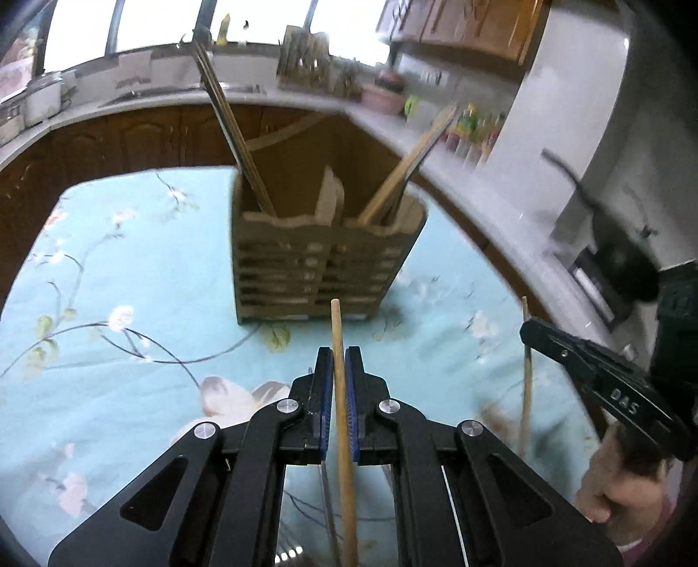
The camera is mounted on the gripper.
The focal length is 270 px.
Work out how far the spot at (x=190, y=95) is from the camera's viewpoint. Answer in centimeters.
~78.7cm
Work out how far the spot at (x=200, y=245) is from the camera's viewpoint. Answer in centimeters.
~29.4cm
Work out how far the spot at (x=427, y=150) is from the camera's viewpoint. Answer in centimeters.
~20.9cm
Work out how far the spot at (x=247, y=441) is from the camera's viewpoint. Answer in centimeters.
~6.3cm
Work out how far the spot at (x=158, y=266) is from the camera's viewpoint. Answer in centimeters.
~25.4cm
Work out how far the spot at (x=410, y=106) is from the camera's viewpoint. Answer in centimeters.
~96.8cm
